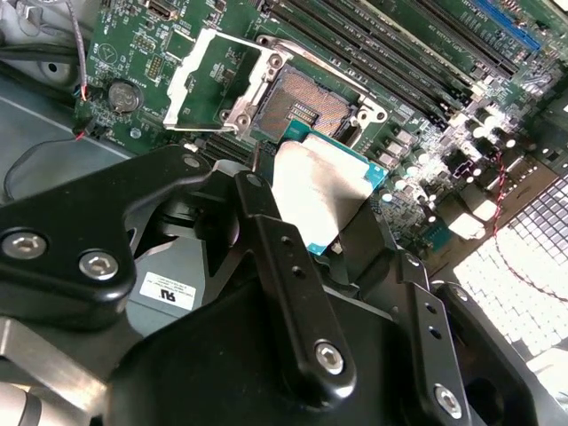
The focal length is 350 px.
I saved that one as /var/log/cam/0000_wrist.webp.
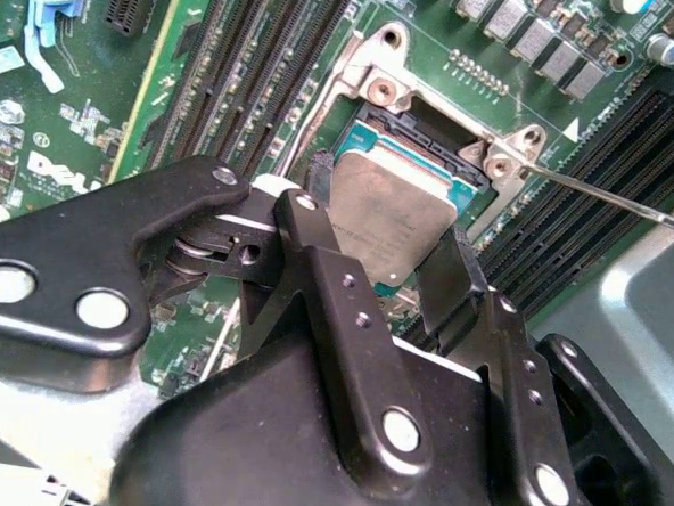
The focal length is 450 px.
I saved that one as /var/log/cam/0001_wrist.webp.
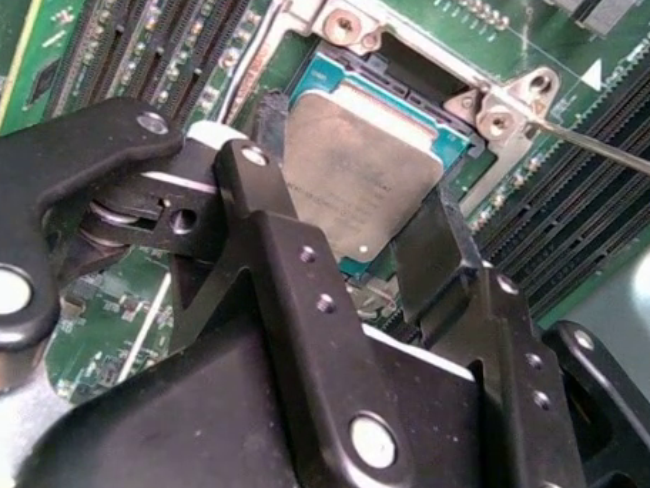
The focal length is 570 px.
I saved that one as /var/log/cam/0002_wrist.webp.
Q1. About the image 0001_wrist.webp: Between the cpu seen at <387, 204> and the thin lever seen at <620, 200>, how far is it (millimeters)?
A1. 64 mm

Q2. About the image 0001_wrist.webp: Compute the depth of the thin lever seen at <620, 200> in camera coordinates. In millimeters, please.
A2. 113 mm

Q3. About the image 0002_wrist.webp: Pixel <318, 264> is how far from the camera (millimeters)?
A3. 85 mm

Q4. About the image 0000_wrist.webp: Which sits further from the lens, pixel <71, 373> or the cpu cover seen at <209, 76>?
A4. the cpu cover seen at <209, 76>

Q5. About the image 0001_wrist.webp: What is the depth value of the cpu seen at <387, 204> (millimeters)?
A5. 143 mm

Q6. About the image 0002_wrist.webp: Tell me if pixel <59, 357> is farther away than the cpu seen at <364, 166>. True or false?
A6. true

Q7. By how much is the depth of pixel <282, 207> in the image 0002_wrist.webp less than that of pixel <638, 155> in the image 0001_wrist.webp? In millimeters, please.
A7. 48 mm

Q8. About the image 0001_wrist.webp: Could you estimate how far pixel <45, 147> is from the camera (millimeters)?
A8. 153 mm

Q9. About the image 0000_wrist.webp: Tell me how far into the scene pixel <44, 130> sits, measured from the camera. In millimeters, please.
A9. 239 mm

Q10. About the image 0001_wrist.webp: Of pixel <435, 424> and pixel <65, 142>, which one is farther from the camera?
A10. pixel <65, 142>

